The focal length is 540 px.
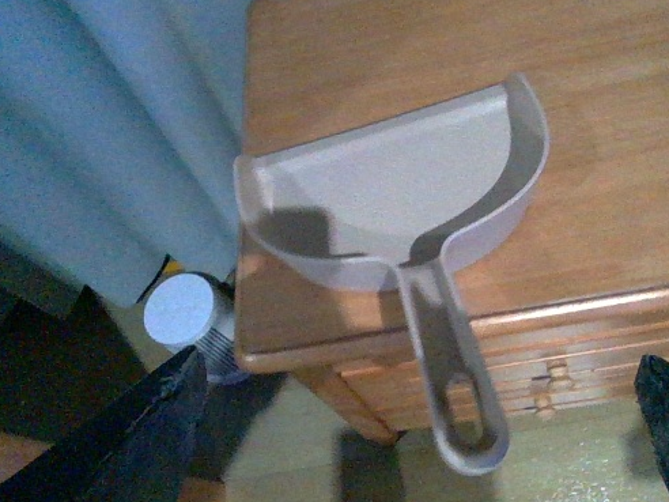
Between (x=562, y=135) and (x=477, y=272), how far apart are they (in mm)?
128

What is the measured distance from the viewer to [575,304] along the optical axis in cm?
32.9

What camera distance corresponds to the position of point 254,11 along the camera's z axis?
55.3 cm

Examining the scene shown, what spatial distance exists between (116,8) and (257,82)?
14.5 cm

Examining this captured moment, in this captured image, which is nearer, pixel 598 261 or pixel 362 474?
pixel 598 261

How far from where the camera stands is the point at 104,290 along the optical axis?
87.3 centimetres

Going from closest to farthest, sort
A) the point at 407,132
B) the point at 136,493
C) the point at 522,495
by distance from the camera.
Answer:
the point at 136,493 → the point at 407,132 → the point at 522,495

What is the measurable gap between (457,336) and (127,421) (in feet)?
0.723

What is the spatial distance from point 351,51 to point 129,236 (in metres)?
0.515

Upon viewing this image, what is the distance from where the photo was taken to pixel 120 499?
0.246ft

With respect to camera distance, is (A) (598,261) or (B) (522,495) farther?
(B) (522,495)

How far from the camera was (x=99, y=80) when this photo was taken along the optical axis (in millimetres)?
593

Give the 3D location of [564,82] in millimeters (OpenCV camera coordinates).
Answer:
(179, -131, 410)

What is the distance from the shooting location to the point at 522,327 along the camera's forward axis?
0.337 metres

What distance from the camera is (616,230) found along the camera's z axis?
1.123 ft

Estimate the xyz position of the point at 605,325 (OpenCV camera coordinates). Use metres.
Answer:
(0.184, 0.051, 0.356)

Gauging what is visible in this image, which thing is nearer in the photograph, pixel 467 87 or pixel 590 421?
pixel 467 87

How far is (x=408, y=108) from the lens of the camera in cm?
43.6

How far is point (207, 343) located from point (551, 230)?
540mm

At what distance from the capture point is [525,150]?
36.8cm

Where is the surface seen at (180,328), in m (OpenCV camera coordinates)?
(-0.210, 0.106, 0.755)

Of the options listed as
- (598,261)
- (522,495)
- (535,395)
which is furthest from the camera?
(522,495)

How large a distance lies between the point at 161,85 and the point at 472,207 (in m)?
0.365
